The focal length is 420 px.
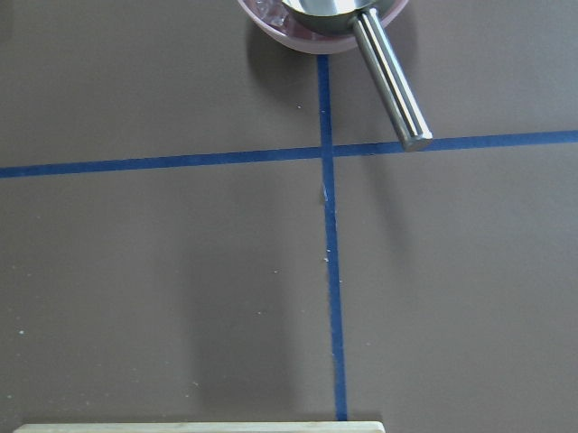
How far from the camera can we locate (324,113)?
367mm

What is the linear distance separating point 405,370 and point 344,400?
0.06m

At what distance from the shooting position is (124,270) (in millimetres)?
381

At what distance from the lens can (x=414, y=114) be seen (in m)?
0.25

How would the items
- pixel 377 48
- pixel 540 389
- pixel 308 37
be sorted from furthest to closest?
pixel 540 389
pixel 308 37
pixel 377 48

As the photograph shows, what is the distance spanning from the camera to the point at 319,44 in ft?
1.00

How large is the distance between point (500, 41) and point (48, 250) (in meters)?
0.45

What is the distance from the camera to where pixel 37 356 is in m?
0.39

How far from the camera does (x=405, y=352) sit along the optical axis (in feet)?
1.16

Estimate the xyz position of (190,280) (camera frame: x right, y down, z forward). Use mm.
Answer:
(-90, 59, 375)

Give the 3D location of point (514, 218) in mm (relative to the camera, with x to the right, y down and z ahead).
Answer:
(187, 3, 349)

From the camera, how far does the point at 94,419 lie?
0.38m

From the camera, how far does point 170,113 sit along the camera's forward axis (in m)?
0.38

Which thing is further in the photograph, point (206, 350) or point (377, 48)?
point (206, 350)

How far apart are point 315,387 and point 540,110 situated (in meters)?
0.30

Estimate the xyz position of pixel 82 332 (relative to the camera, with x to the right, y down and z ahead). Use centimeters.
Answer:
(-19.1, 10.8, 38.3)

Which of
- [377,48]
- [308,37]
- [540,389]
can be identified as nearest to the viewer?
[377,48]

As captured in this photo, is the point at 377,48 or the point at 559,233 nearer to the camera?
the point at 377,48

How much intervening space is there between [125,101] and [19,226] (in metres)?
0.16

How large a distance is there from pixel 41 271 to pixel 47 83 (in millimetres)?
177

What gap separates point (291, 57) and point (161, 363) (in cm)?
29.8

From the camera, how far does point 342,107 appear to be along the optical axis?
366 millimetres

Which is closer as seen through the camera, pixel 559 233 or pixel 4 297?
pixel 559 233
